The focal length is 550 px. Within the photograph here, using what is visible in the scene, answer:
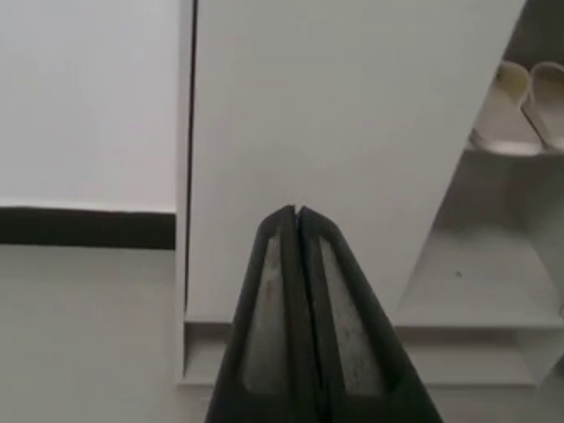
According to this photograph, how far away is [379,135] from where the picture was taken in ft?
1.691

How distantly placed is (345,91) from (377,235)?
179 millimetres

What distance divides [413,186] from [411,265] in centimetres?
11.3

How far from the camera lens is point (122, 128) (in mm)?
804

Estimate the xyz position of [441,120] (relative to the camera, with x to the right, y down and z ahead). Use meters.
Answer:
(0.144, -0.082, 0.516)

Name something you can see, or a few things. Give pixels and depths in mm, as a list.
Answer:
- open cabinet [303, 76]: 464 mm

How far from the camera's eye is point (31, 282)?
2.769ft

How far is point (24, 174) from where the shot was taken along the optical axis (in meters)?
0.832

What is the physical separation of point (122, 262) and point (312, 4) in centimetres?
60.1

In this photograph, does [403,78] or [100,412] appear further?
[100,412]

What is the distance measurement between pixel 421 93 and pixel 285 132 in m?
0.123

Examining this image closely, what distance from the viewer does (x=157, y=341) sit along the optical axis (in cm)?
79.9

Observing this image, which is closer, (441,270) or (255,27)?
(255,27)

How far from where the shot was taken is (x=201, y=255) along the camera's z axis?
571 millimetres

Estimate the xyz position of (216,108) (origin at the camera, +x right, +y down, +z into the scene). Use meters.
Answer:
(-0.056, -0.085, 0.467)

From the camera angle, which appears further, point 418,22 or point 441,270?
point 441,270

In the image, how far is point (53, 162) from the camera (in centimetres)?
82.5

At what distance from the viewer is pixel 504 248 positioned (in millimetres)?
849
